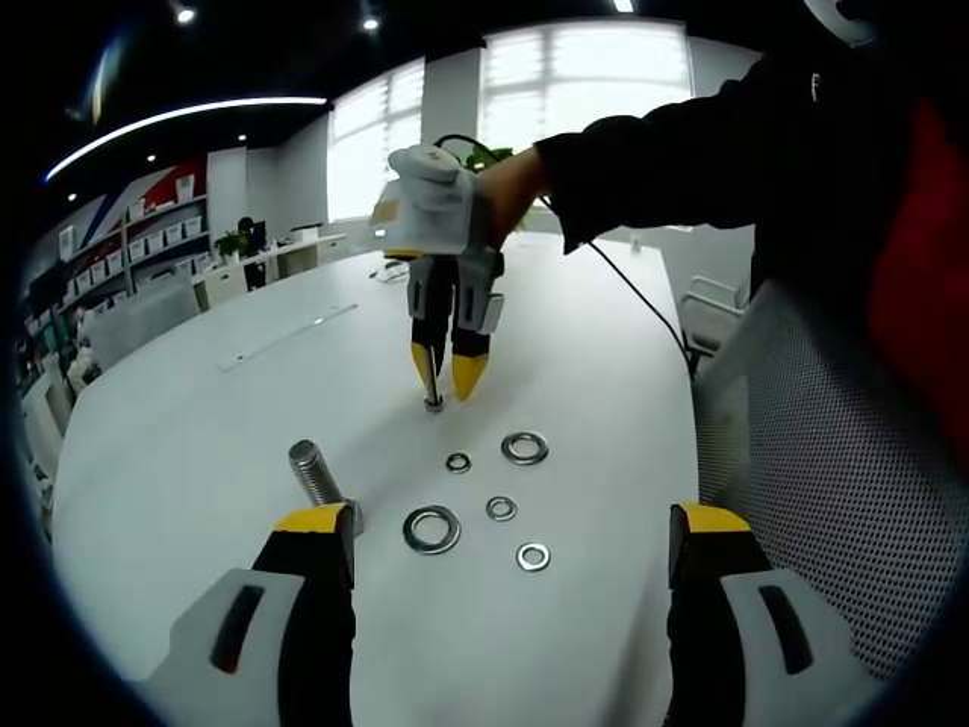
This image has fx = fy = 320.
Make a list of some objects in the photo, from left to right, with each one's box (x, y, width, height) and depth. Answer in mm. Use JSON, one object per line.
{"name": "large silver bolt", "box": [288, 439, 77, 97], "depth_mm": 136}
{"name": "silver metal washer", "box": [403, 506, 59, 48], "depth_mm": 172}
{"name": "silver metal washer", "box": [445, 451, 26, 23], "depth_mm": 229}
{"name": "silver metal washer", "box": [486, 495, 30, 28], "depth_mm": 192}
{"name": "silver metal washer", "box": [501, 432, 49, 33], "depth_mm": 250}

